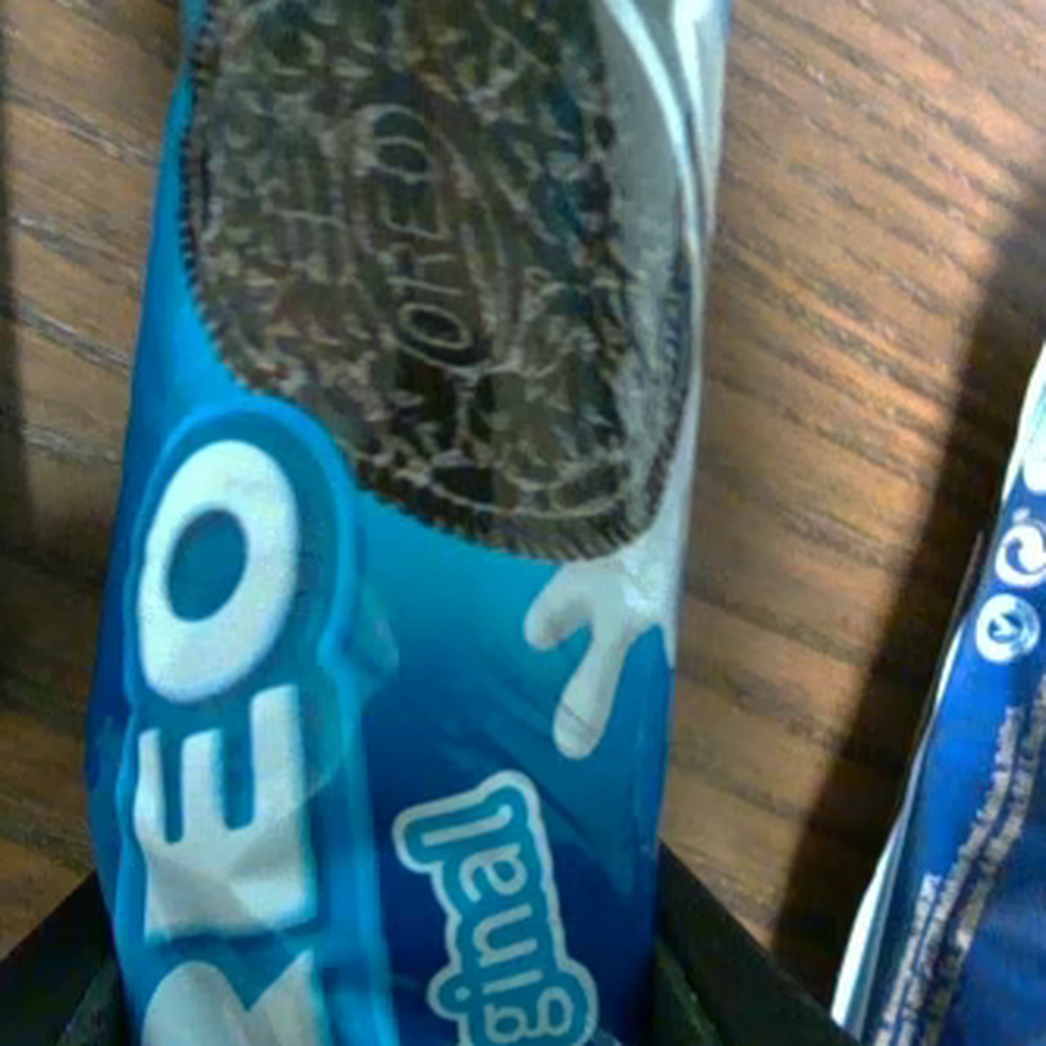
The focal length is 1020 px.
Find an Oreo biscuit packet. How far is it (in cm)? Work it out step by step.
Position in the image: (384, 686)
Endpoints: (119, 498), (680, 547)
Span in pixels = √((680 − 119)² + (547 − 498)²) = 563 px
True span ≈ 3.9 cm
Distance from the camera = focal length × true span / span in pixels = 1020 × 3.9 / 563 = 7.1 cm
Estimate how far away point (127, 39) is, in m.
0.099
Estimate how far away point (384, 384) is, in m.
0.067
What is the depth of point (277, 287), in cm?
6.7
